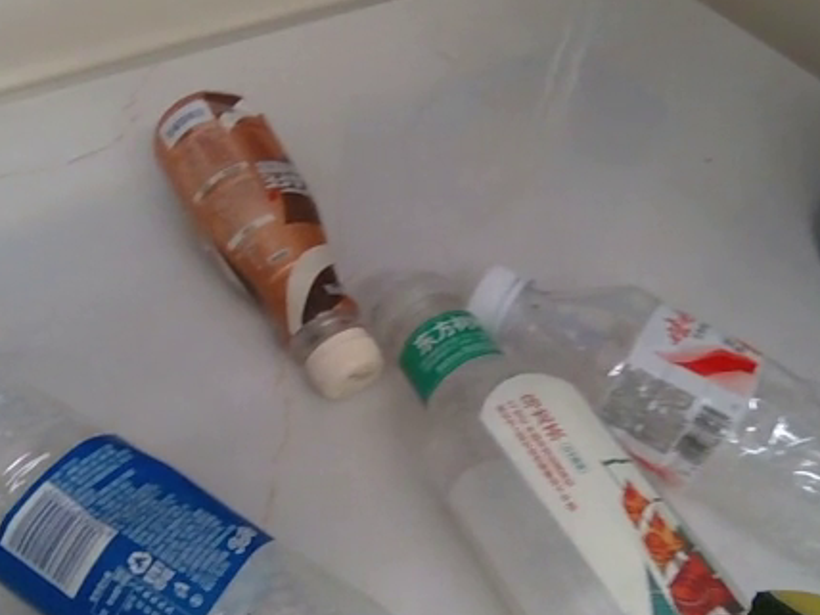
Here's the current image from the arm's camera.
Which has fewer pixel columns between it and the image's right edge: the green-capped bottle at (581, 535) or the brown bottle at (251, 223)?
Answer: the green-capped bottle
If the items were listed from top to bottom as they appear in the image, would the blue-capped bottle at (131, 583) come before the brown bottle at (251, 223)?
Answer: no
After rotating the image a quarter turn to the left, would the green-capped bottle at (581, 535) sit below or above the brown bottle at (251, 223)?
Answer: above
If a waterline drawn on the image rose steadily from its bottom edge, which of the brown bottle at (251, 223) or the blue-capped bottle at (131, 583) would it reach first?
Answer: the blue-capped bottle
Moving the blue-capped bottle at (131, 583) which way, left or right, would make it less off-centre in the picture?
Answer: right
